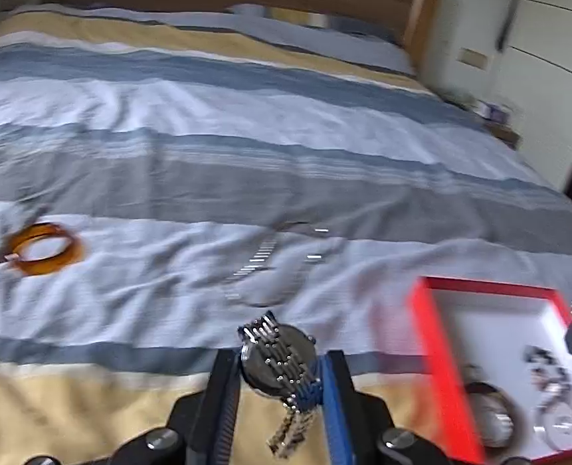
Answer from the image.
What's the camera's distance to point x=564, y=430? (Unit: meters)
Around 0.305 m.

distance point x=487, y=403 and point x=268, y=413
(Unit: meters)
Around 0.208 m.

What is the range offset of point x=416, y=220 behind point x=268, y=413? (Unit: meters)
Around 0.279 m.

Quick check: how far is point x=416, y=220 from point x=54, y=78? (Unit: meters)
Around 0.895 m.

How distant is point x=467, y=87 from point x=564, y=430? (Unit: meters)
Around 2.105 m.

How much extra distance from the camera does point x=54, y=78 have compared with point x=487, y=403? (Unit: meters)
Around 0.525 m.

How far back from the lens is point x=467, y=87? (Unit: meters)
Around 2.006 m.

